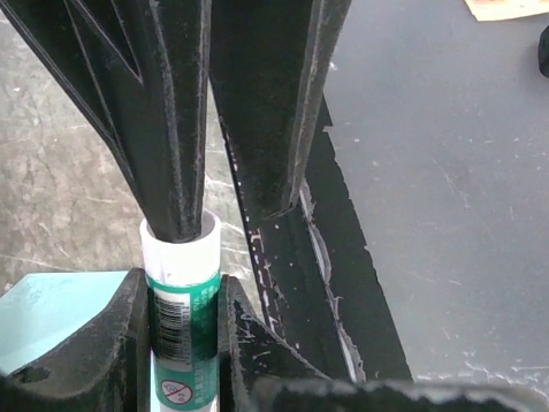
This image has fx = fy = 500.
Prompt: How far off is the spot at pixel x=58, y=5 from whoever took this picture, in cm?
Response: About 11.2 centimetres.

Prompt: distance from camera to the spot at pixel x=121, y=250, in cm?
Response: About 45.4 centimetres.

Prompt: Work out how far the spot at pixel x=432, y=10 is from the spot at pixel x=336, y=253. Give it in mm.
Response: About 403 millimetres.

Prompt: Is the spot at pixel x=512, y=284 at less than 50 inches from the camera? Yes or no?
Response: Yes.

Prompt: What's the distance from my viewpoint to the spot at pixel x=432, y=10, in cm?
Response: About 70.8 centimetres.

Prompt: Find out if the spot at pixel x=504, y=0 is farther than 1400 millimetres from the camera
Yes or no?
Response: No.

